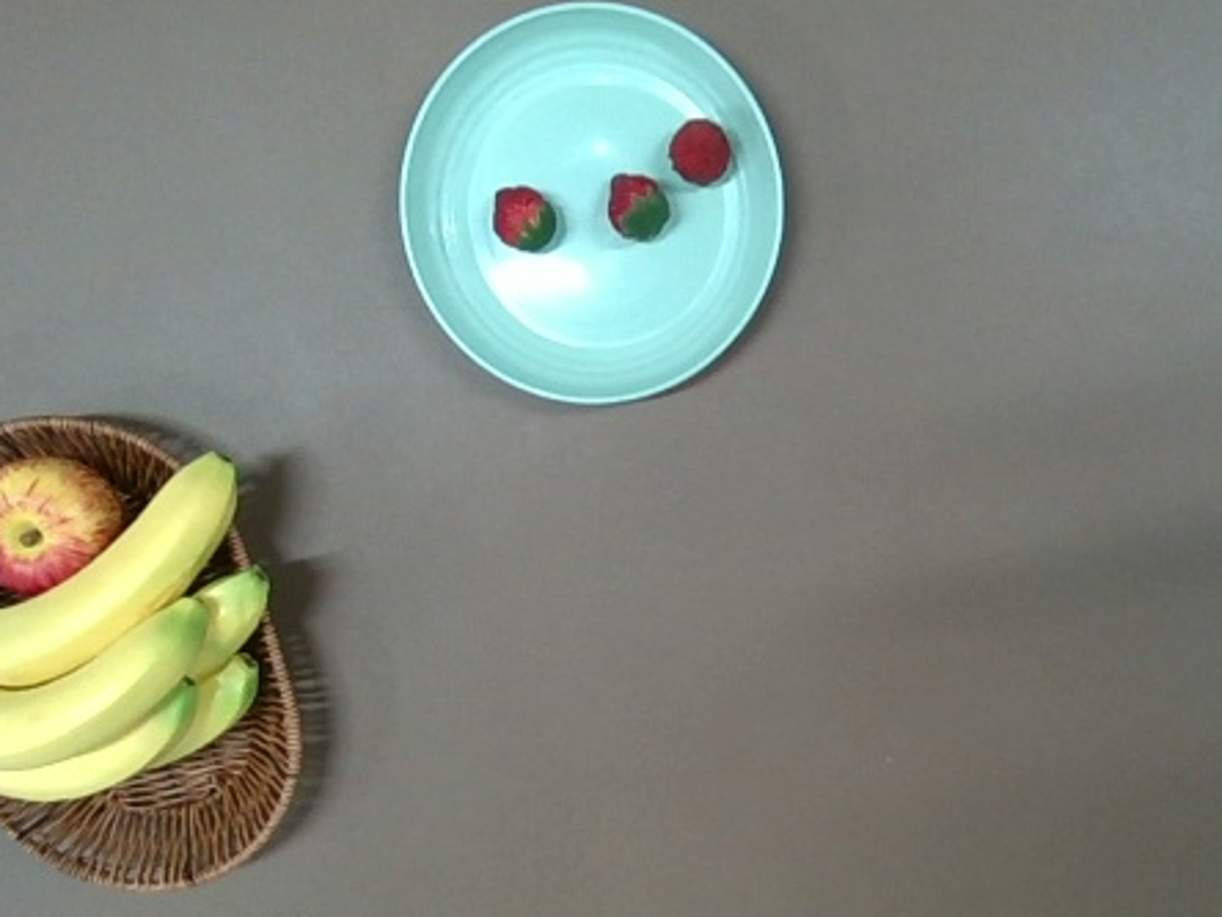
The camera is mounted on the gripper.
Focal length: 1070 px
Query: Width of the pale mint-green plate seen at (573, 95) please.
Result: about 19.8 cm
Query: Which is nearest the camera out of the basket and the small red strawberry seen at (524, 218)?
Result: the small red strawberry
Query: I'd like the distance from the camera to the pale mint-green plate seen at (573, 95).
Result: about 55.7 cm
